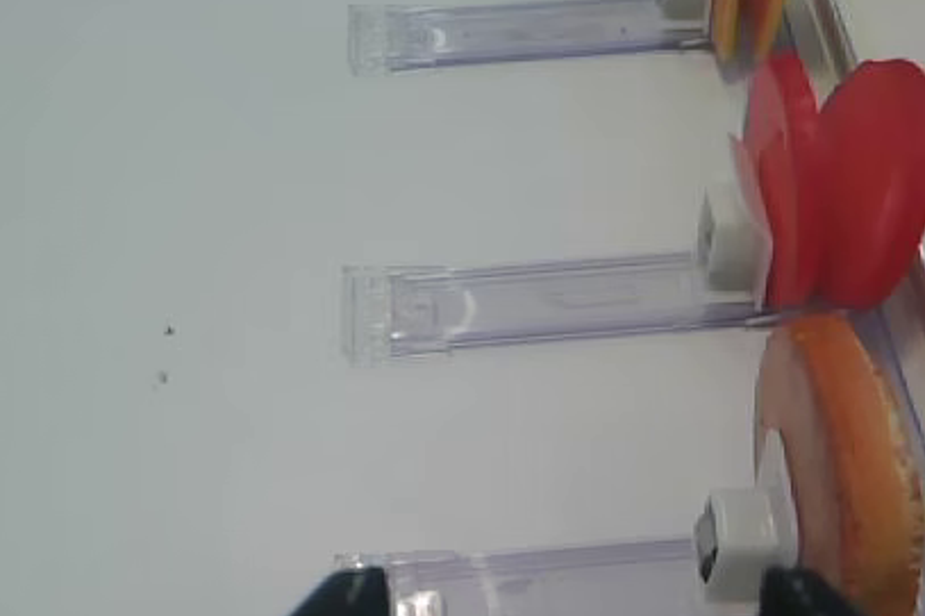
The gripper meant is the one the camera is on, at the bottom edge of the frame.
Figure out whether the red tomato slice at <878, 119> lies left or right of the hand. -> Easy: right.
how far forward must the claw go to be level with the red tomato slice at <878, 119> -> 239 mm along the approach axis.
